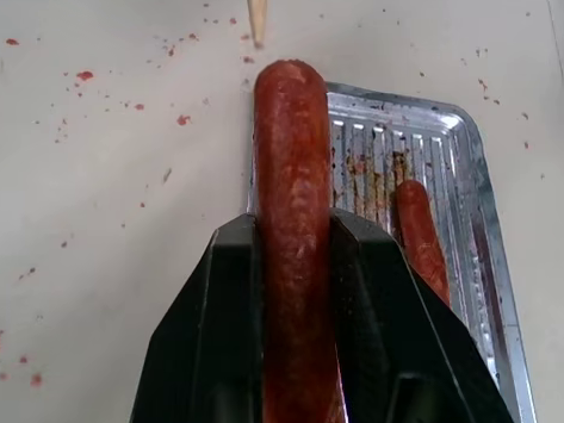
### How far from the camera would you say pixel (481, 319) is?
Around 24.2 cm

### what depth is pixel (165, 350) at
Around 6.3 cm

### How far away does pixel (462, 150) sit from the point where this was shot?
Around 28.2 cm

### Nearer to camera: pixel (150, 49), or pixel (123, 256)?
Pixel (123, 256)

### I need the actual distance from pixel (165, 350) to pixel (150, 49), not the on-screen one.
Around 23.5 cm

